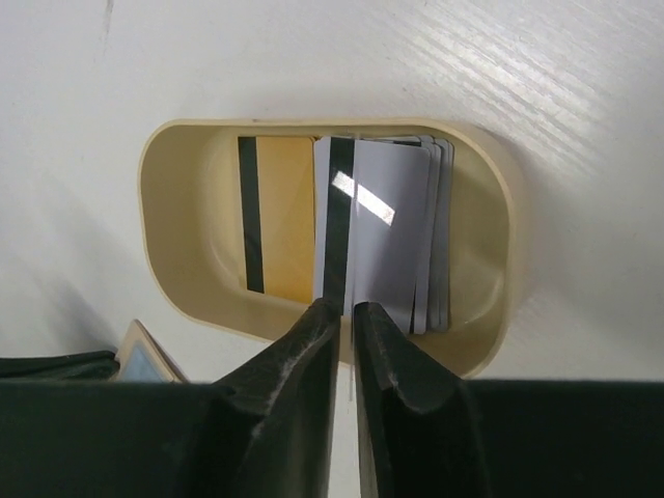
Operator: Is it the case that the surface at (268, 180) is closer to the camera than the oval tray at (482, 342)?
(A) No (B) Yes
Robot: A
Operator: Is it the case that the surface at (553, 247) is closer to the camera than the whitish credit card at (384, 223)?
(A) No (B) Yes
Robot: B
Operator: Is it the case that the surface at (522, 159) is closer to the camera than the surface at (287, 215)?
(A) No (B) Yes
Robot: B
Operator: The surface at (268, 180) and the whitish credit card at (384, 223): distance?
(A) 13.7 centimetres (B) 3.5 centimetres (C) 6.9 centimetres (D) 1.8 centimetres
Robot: C
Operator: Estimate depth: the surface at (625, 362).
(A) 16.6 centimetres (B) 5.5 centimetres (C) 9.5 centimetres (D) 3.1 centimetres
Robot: A
